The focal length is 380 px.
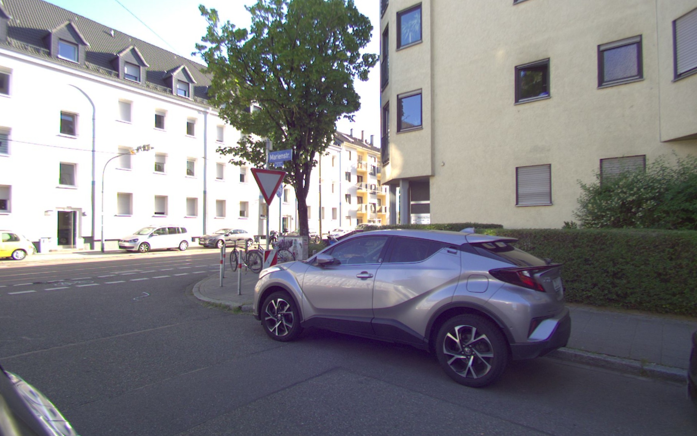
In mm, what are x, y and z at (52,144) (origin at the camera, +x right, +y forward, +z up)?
(-17252, 22058, 4162)

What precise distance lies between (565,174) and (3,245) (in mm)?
22951

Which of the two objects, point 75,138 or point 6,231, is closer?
point 6,231

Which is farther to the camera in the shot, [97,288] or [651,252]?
[97,288]

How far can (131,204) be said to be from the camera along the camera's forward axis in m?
25.9

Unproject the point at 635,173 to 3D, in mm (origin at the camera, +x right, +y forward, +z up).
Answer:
(5943, 7947, 892)

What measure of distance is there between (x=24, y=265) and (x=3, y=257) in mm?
1896

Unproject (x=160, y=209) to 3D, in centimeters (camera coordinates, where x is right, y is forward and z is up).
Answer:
(-1377, 2788, 60)

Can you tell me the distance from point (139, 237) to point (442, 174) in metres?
19.0

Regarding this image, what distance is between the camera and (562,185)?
970cm

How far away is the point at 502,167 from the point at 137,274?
11.9 m

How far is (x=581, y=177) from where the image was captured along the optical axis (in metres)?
9.45

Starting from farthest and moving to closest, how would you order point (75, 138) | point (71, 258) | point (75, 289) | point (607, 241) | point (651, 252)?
1. point (75, 138)
2. point (71, 258)
3. point (75, 289)
4. point (607, 241)
5. point (651, 252)

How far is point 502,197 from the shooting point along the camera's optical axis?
34.9ft

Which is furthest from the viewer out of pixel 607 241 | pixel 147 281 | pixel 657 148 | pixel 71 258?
pixel 71 258

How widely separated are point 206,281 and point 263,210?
2605 centimetres

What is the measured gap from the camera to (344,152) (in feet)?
158

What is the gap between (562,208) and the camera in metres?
9.70

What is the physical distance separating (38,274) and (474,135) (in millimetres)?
14726

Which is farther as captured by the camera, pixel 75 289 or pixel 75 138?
pixel 75 138

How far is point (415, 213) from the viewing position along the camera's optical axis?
1528 cm

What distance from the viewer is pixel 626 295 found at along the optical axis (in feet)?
21.0

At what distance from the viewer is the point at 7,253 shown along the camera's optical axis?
693 inches
